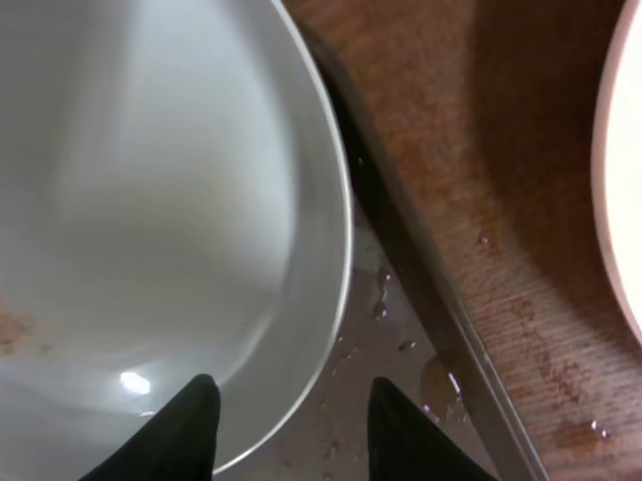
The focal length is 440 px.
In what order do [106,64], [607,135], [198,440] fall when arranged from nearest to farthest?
[198,440] < [607,135] < [106,64]

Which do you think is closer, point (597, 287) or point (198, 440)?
point (198, 440)

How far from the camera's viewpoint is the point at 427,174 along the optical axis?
0.424ft

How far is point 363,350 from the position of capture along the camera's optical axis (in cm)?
14.1

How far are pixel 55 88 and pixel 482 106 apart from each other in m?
0.13

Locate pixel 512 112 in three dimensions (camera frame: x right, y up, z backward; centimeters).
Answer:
(5.2, 3.5, -12.2)

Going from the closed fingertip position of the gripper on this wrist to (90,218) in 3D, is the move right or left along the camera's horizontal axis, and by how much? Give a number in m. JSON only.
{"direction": "left", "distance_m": 0.070}

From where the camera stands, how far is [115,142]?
13.1 cm

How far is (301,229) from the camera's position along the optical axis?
0.13 m

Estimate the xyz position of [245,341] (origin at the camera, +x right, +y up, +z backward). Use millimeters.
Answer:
(-25, -33, -142)

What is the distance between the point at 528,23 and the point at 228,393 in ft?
0.47

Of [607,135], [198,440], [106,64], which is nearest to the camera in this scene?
[198,440]

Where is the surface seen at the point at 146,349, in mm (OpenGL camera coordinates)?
(-61, -38, -147)

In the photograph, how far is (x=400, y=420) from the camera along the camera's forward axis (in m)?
0.07

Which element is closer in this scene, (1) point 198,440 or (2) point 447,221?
(1) point 198,440

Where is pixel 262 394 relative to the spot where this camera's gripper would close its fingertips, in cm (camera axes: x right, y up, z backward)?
(-1.2, -1.6, -4.7)

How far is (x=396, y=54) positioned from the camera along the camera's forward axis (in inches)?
4.93

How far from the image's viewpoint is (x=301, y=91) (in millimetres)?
116

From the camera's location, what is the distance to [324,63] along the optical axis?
0.414ft

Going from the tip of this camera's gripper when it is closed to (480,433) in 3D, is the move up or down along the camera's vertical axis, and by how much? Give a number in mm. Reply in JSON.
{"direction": "down", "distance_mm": 26}

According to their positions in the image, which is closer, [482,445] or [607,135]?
[607,135]

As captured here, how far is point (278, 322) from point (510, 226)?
75 millimetres

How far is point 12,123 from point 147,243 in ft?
0.19

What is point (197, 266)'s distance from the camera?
13.7cm

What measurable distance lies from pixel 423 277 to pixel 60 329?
126mm

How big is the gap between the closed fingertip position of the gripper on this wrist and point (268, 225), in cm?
5.4

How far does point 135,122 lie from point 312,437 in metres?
0.12
